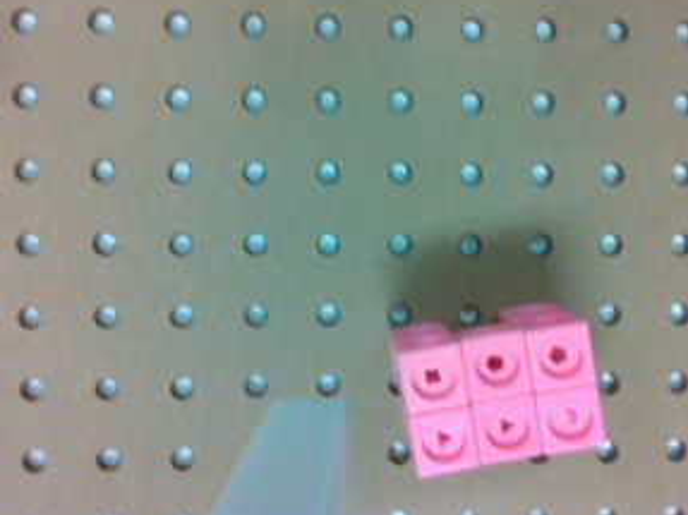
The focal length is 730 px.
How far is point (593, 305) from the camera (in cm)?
26.4
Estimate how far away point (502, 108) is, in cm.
25.8
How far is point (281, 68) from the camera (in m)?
0.253
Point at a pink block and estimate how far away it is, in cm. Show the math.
Location: (507, 429)
Edges: (475, 435), (537, 424)
Size in pixels = √((537 - 475)² + (435 - 424)²) = 63 px
Physical size ≈ 1.9 cm
Distance = focal length × physical size / size in pixels = 730 × 1.9 / 63 = 22.0 cm
